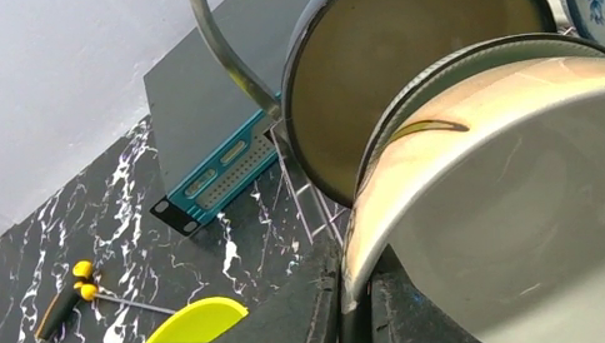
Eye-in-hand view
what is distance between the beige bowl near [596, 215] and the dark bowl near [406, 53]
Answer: 10.4 cm
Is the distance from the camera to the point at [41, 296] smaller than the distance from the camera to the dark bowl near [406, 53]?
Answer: Nope
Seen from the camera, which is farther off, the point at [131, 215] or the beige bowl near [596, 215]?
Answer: The point at [131, 215]
